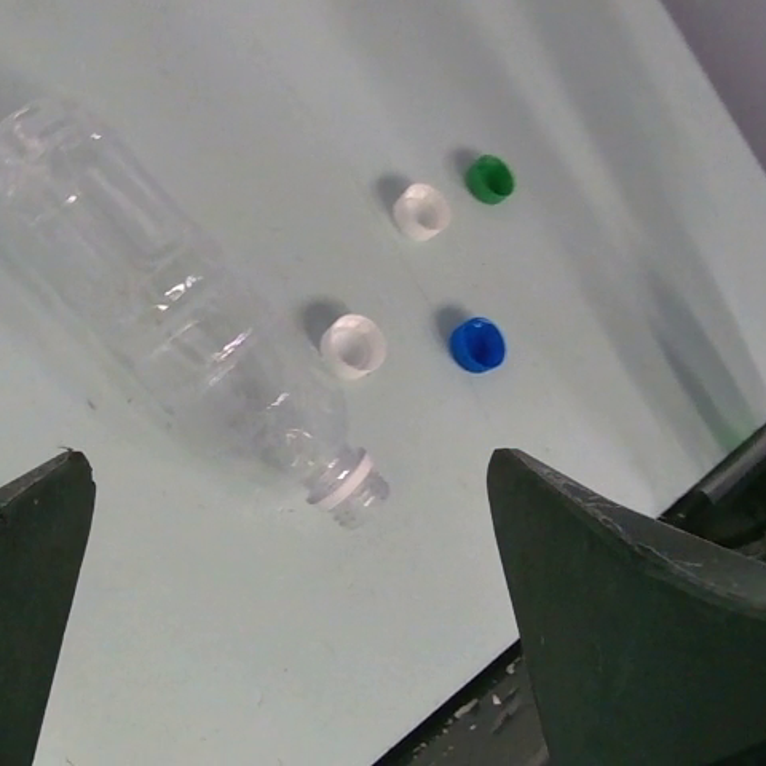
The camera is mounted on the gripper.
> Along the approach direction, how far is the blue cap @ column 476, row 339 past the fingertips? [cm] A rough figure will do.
19
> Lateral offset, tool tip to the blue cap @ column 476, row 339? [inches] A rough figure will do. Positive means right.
4
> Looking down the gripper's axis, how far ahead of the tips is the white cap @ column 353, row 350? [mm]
155
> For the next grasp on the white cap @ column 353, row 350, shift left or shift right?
right
